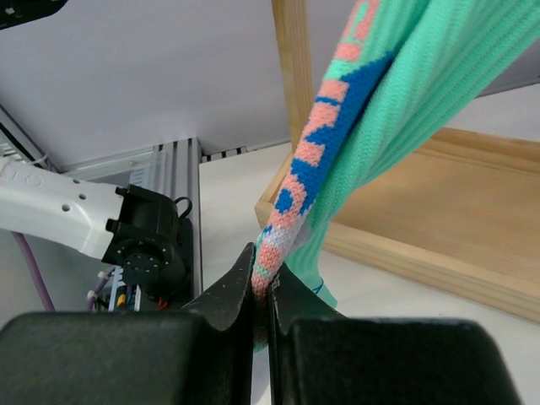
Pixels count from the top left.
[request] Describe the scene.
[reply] A dark gripper in the foreground is holding up a mint green fabric with a pink and blue patterned band. Behind it are a light wooden tray or frame on a white surface and a pale wall. On the left, a white and black robot arm is visible near some metal framing and cables.
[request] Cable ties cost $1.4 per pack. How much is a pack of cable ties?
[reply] A pack of cable ties costs $1.4.
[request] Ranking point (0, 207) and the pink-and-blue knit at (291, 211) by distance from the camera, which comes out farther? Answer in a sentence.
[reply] Checking point (0, 207) against the pink-and-blue knit at (291, 211), the farther from the camera turns out to be point (0, 207).
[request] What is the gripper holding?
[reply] It is holding a piece of mint green fabric with a pink and blue patterned band.
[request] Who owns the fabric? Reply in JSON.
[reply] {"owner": null, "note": "can't tell from the photo"}
